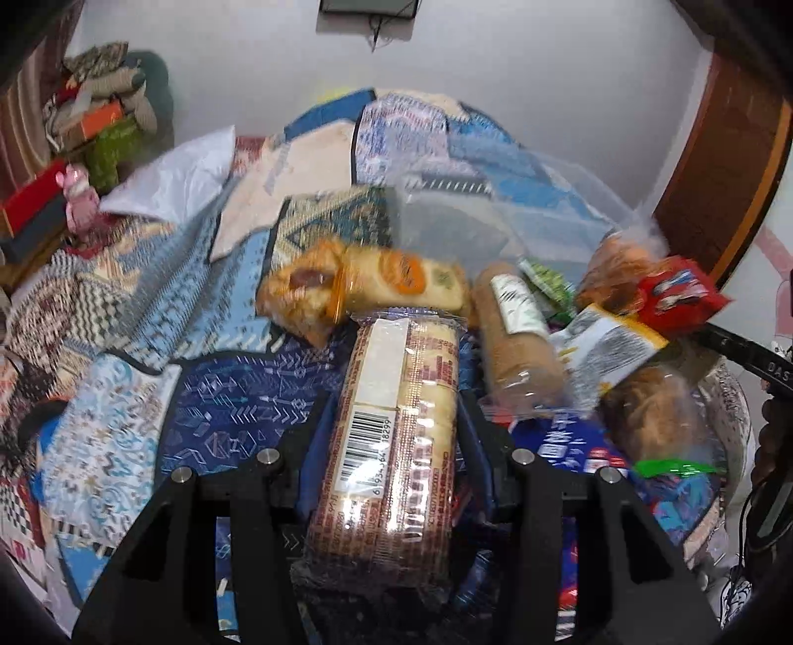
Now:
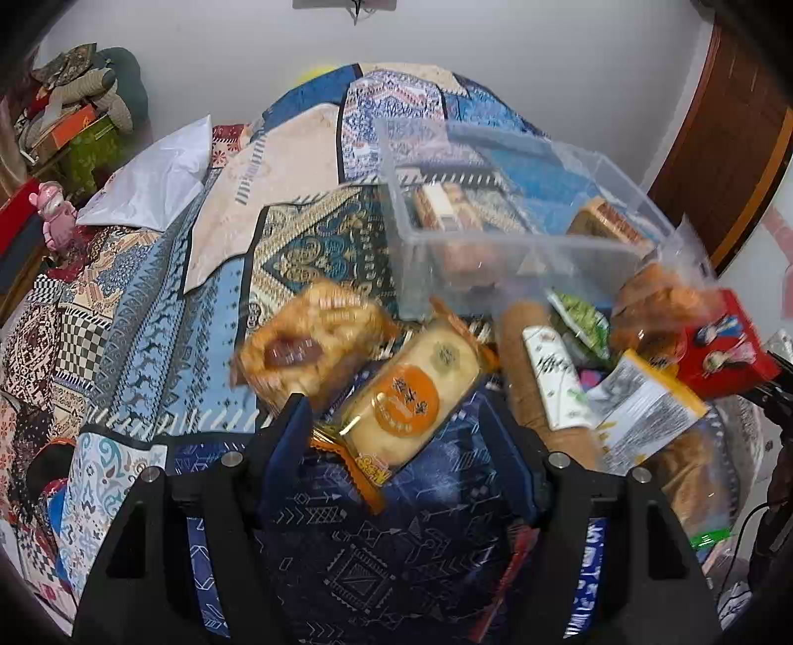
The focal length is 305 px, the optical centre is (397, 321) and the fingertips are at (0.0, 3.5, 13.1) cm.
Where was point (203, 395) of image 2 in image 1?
[223, 324]
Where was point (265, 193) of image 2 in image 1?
[288, 186]
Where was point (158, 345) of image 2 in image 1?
[182, 297]
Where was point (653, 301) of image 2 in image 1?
[611, 262]
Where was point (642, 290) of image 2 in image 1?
[602, 257]
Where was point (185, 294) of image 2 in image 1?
[210, 261]
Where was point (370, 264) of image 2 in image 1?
[374, 238]
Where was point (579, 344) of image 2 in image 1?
[546, 299]
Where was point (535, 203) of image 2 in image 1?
[521, 208]
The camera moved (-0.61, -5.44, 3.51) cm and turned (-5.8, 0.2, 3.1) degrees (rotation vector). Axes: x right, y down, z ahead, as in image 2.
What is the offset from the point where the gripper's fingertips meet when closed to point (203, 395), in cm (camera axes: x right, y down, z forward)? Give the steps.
Match in image 1: (223, 324)
Lens distortion: too large to triangulate
Depth ≈ 15.2 cm
Right of the camera ≈ -11.6 cm
Down from the camera ≈ 4.4 cm
From the fingertips = (right, down, depth) − fingertips = (-11.6, 4.4, 15.2) − (0.0, 3.5, 13.1) = (-11.6, 0.9, 2.1) cm
Between the fingers? no
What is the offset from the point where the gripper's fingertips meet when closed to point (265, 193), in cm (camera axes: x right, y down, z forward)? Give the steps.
Match in image 1: (288, 186)
Lens distortion: significant, but it mostly cancels in the depth
Corrected for the turn = (288, 186) rotated by (5.8, -0.2, -3.1) degrees = (273, 154)
Parallax in y = 154 − 193 = -39 px
Pixels from centre = 154 − 321 = -167 px
Depth = (focal length × move down − pixels from centre × move ahead) / parallax = (305 × (-5.44) − (-167) × 3.51) / (-39) = (-1659.2 − (-586.17)) / (-39) = -1073.03 / (-39) = 27.5 cm
Right of the camera ≈ -13.6 cm
Down from the camera ≈ -13.1 cm
From the fingertips = (right, down, depth) − fingertips = (-13.6, -13.1, 27.5) − (0.0, 3.5, 13.1) = (-13.6, -16.6, 14.4) cm
Between the fingers? no
